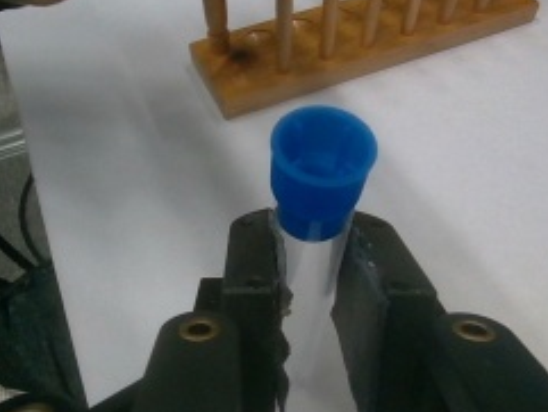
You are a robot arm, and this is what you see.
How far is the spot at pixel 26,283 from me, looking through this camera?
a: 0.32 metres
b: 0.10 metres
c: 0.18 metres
a
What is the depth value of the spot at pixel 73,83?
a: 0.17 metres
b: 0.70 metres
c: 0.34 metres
c
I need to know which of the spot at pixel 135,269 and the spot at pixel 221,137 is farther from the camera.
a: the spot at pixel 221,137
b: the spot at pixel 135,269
a
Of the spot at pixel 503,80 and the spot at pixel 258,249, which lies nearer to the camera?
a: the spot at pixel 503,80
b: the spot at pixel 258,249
b
